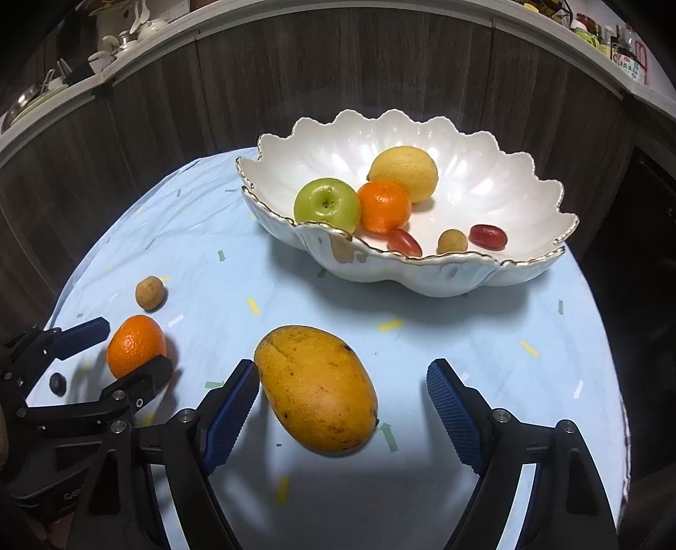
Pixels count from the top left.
The segment joining the white scalloped bowl at x=423, y=270 and the green apple at x=328, y=205 has a length of three inches.
The distance from the surface at x=315, y=467 to the yellow mango at x=317, y=389 is two inches.
The green apple at x=328, y=205 is more remote from the camera than the surface at x=221, y=451 by four inches.
The 3D distance between the surface at x=397, y=114 and the surface at x=241, y=202 comes to nine inches.
Between the yellow mango at x=317, y=389 and the surface at x=397, y=114, the lens is nearest to the yellow mango at x=317, y=389.
